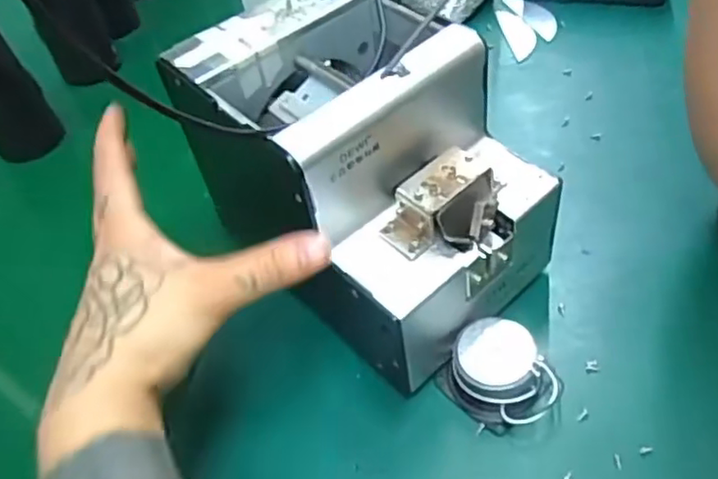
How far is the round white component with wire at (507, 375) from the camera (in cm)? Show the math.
Opposite edges: (460, 332), (546, 414)
True size ≈ 6.4 cm
Size in pixels = √((546 - 460)² + (414 - 332)²) = 119 px
Focal length ≈ 650 px
Distance from the camera = focal length · true size / size in pixels = 650 · 6.4 / 119 = 35.0 cm
